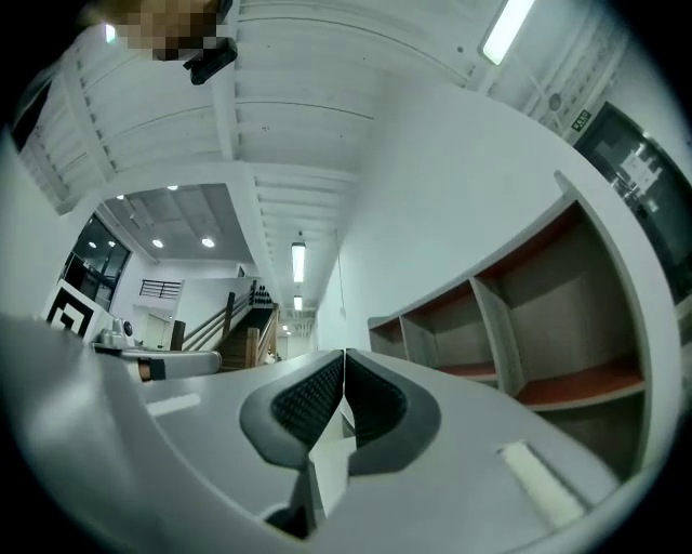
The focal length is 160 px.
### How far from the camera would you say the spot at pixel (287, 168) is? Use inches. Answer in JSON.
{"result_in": 52.3}

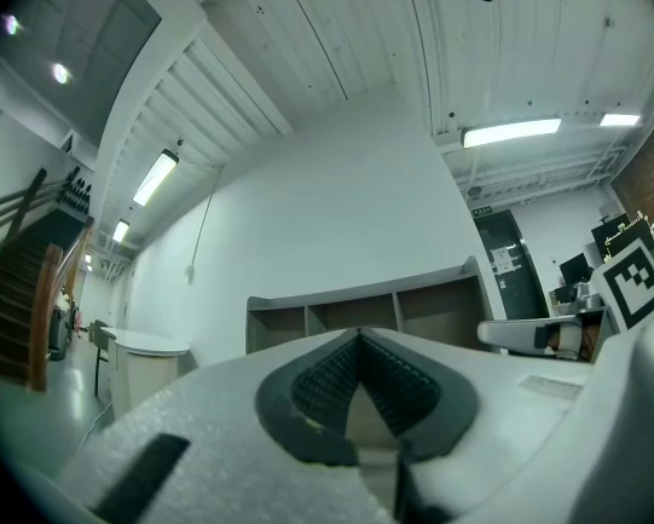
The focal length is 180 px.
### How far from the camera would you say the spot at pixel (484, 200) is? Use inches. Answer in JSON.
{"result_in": 97.7}

